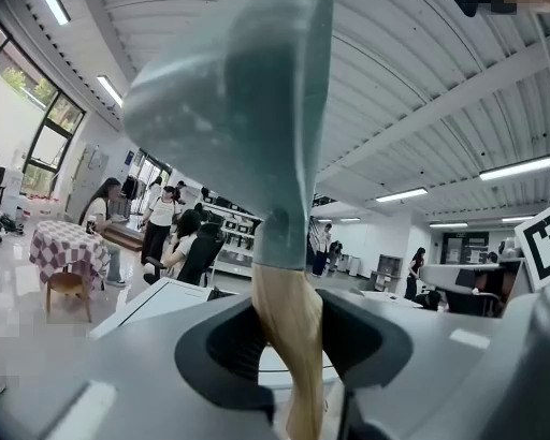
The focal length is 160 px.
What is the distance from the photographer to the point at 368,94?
55.22 inches

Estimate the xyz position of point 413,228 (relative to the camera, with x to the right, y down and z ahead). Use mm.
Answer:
(4353, 298, 4073)

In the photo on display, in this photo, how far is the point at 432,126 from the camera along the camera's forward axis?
135.2 cm

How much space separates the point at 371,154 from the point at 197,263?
2831 millimetres

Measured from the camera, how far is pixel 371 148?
7.201ft

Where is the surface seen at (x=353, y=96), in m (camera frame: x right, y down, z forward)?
(0.922, -1.514, 1.512)

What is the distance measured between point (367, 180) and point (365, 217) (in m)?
2.377

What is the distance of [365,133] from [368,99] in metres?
0.676

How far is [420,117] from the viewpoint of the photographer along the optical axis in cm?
127.7

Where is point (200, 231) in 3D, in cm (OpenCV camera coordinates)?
(-68.8, 10.6, 144.9)

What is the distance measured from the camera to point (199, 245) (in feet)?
4.519

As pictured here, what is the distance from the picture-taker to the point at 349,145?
98.85 inches

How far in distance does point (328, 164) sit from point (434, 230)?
4.853m

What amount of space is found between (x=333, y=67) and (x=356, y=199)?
4.212 metres

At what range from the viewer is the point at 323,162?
342.7 cm

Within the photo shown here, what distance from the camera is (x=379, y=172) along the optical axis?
2.991 metres

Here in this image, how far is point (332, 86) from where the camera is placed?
148.8cm
